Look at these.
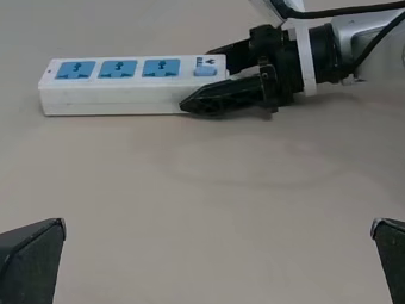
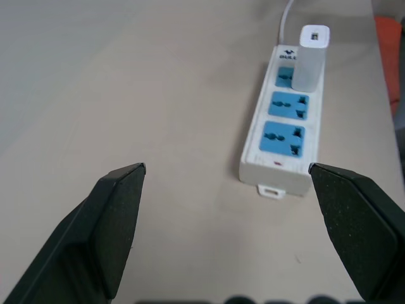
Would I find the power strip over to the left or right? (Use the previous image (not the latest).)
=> Left.
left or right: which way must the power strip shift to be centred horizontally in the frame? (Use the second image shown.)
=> Left.
